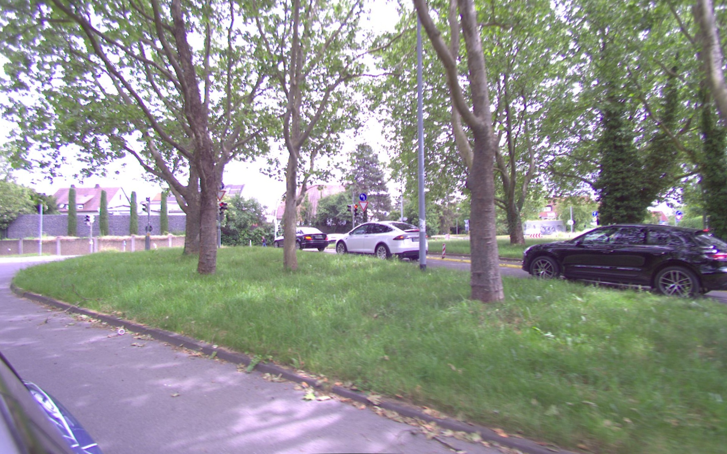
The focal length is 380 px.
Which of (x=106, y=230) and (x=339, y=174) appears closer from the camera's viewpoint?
(x=339, y=174)

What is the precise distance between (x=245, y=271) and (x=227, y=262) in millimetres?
3107

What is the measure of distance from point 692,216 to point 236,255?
73.2m

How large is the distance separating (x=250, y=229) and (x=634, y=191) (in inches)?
1618

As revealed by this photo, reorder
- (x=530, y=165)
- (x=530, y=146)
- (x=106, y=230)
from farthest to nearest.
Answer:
(x=106, y=230), (x=530, y=165), (x=530, y=146)

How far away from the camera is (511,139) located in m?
27.6

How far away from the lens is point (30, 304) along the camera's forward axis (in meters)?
7.51

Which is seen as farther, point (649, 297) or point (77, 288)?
point (77, 288)

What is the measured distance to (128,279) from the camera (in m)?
9.15

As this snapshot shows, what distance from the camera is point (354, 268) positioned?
11.2 metres

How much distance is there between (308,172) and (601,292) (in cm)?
866

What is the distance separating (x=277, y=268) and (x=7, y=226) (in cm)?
5246

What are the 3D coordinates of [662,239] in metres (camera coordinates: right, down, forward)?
(6.52, 0.28, 8.10)

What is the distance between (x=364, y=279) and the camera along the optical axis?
955 cm

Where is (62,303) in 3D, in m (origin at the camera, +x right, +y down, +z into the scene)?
(-5.59, 1.44, 7.16)

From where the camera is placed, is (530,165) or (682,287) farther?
(530,165)

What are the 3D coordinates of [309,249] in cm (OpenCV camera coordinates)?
(-210, 100, 1653)

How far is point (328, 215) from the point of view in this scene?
51.1m

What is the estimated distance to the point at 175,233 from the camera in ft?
162

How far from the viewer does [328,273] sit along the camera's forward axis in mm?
11053

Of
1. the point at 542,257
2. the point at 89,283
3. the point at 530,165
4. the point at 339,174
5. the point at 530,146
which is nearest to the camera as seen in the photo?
the point at 89,283

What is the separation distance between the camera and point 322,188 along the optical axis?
528 inches

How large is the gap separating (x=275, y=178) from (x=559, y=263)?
29.9ft
